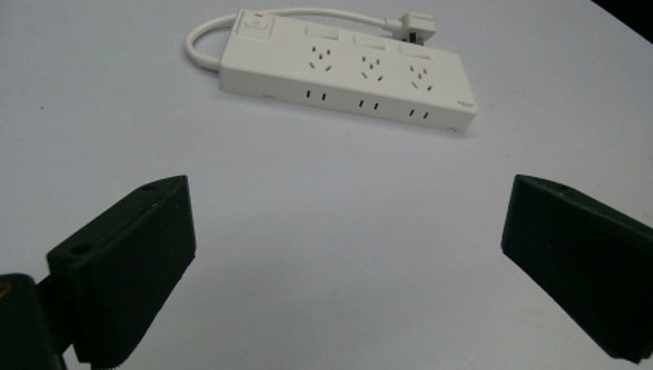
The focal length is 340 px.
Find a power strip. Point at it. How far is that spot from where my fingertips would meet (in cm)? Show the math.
Where the fingertips would meet: pixel (356, 191), depth ≈ 11.2 cm
Power strip: pixel (298, 62), depth ≈ 26.8 cm
Forward = object depth - fingertip depth = 26.8 - 11.2 = 15.6 cm
Right of the fingertips ≈ -3.3 cm
Down from the fingertips ≈ -10.1 cm
Total distance = √(forward² + right² + down²) = √(15.6² + (-3.3)² + (-10.1)²) = 18.9 cm
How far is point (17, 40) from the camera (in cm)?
25.5
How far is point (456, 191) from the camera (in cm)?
25.5
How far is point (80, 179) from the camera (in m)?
0.20
